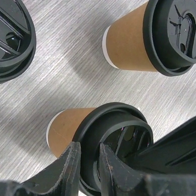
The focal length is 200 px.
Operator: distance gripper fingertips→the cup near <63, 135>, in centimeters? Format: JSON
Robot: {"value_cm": 4.5}
